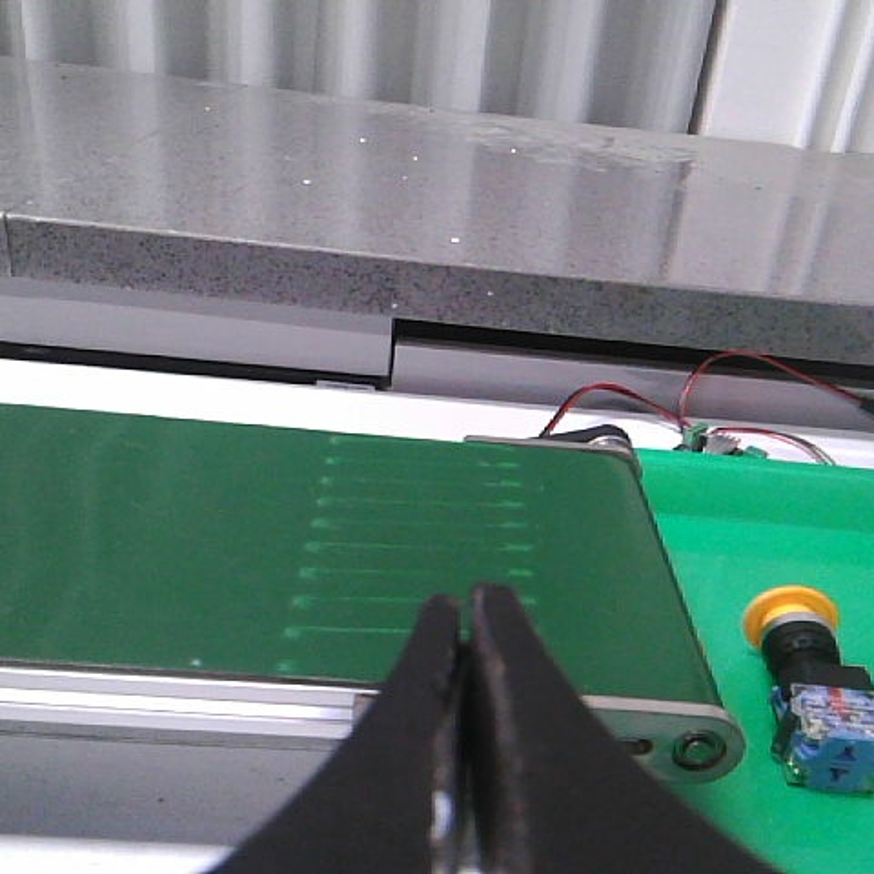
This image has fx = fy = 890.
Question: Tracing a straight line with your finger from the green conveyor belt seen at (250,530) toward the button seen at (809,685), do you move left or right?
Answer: right

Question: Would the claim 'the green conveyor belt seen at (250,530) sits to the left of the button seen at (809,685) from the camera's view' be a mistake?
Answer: no

